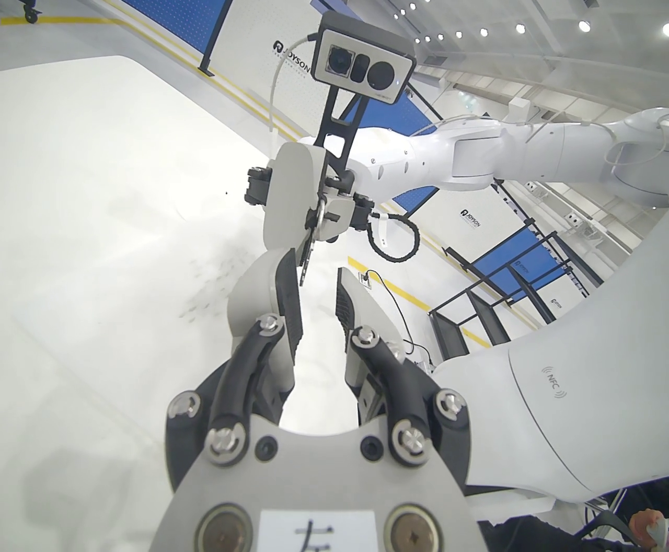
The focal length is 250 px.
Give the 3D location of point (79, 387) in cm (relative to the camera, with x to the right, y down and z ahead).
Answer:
(-18.0, 8.0, 17.0)

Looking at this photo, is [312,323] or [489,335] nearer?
[312,323]

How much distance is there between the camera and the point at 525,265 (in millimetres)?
3875

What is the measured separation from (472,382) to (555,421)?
116 mm

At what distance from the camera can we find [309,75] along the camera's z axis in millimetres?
2553

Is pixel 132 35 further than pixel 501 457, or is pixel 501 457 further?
pixel 132 35

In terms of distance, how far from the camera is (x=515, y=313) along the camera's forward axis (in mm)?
4424

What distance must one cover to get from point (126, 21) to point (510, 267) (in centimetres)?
398.2

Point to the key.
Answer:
[307, 251]

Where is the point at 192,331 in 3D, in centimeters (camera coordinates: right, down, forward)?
(-13.3, 5.4, 24.6)

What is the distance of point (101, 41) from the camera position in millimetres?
1603

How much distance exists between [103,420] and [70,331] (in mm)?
75

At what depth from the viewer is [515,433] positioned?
305mm

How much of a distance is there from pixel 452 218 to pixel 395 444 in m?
4.209

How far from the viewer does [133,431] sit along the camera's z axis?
175 mm

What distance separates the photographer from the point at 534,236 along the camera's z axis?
3732 mm

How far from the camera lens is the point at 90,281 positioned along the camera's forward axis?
0.213 metres
